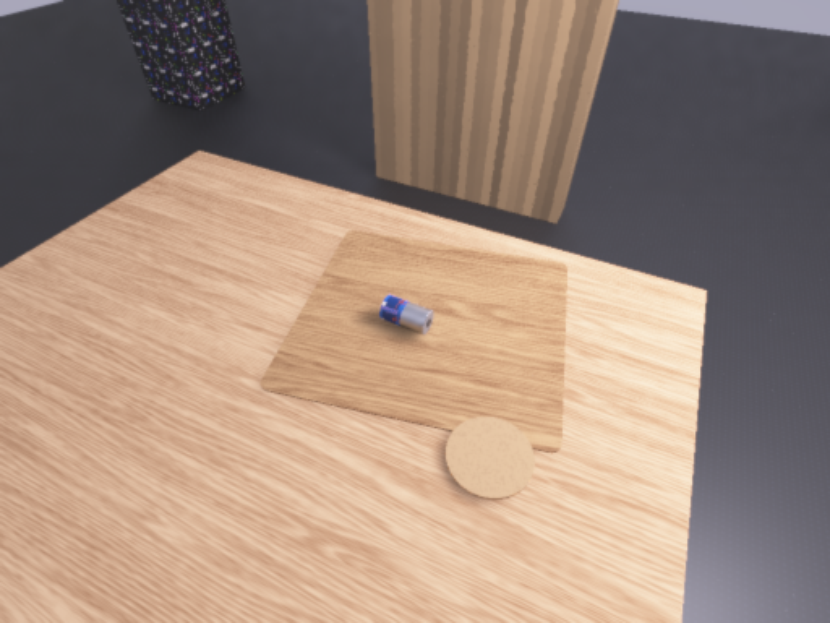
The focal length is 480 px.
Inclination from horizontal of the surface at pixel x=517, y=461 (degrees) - 0°
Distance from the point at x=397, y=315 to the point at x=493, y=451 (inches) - 7.9 in
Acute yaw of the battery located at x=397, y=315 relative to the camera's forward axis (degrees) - 63°
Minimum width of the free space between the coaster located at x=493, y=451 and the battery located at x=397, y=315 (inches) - 5.0 in
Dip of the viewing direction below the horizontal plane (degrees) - 45°
